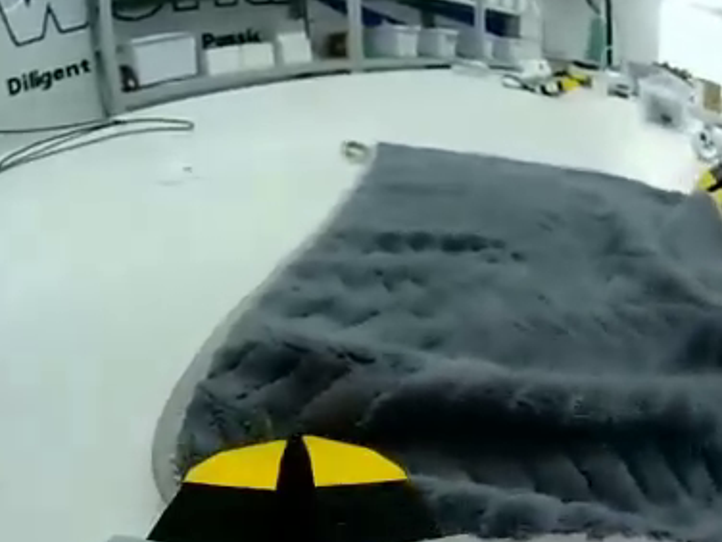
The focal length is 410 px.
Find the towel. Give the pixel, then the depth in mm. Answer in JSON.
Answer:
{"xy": [534, 321], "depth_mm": 157}

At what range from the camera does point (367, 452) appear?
9.7cm

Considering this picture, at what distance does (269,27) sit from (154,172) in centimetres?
267.4

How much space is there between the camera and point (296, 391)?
0.13 m

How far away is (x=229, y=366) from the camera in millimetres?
137

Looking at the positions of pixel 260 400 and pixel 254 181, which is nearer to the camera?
pixel 260 400

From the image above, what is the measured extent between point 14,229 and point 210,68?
2232mm

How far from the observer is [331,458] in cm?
9.4

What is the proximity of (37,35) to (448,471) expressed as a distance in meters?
2.75

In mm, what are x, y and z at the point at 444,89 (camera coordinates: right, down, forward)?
(213, -429, 897)

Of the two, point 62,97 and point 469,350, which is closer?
point 469,350

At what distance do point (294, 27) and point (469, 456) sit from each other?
287.9 centimetres

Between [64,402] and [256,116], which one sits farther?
[256,116]

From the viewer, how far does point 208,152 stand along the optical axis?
16.83 inches

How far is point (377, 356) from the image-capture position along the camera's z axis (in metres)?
0.13

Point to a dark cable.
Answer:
(25,148)

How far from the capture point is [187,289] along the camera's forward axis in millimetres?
204

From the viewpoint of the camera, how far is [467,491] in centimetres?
9.9

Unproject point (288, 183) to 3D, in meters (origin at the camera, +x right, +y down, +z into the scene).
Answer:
(-0.060, -0.075, 0.338)
